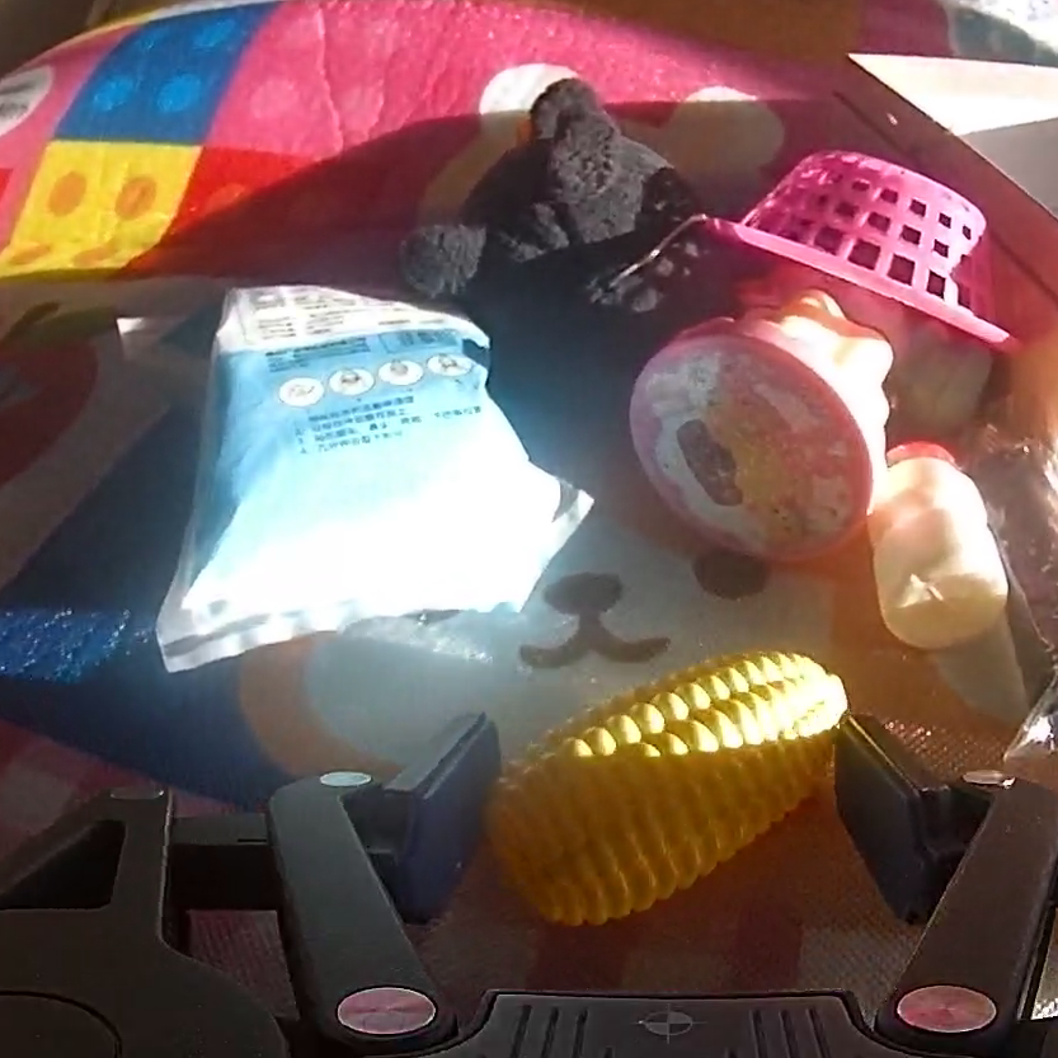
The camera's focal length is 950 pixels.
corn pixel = x=673, y=786
